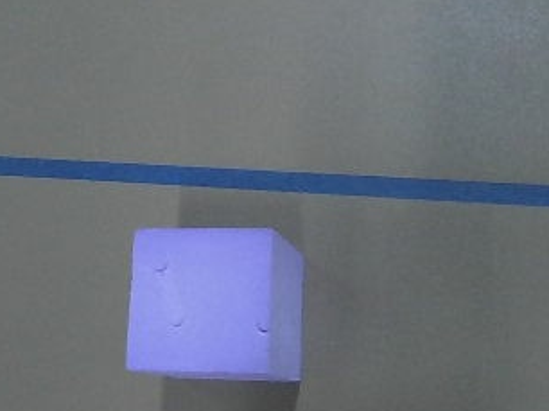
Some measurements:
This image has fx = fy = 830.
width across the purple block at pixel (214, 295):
3.0 inches
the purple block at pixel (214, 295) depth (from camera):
13.4 inches
